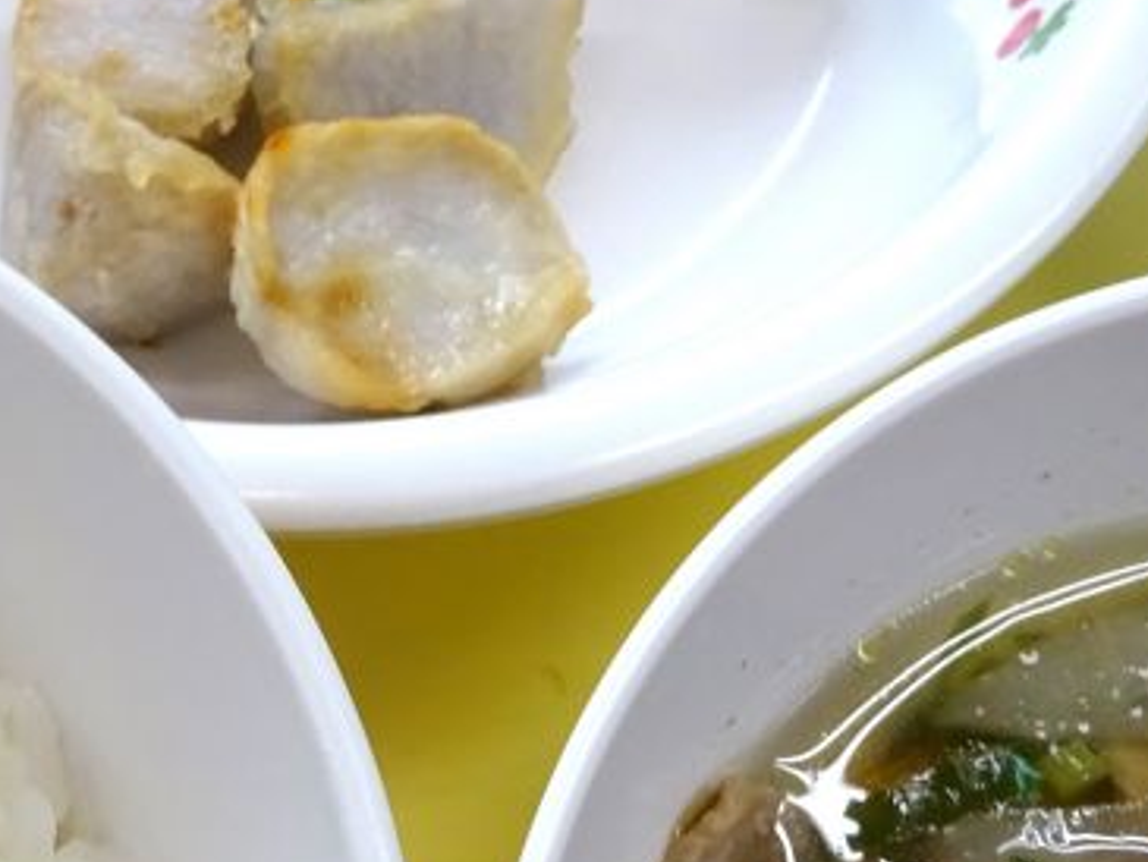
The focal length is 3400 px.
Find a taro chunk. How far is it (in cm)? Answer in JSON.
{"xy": [401, 262], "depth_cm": 28.6}
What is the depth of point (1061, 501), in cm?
26.0
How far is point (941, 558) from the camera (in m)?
0.259
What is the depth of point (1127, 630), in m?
0.265
